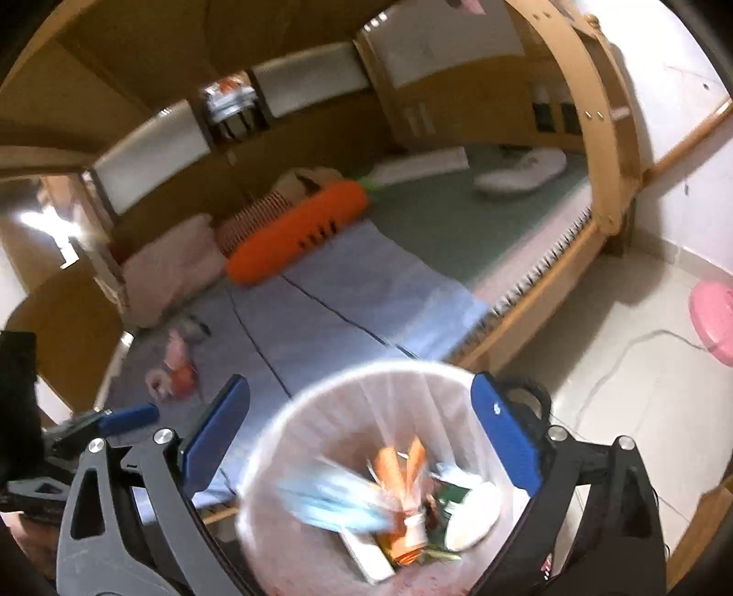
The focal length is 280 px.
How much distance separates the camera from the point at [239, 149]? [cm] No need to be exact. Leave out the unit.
133

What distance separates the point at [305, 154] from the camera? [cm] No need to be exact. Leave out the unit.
151

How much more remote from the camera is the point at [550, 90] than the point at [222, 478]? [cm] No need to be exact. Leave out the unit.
36

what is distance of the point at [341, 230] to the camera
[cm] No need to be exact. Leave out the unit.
84

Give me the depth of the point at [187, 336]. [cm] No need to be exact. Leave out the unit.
70

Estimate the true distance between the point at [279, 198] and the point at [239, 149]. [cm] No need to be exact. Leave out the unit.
49

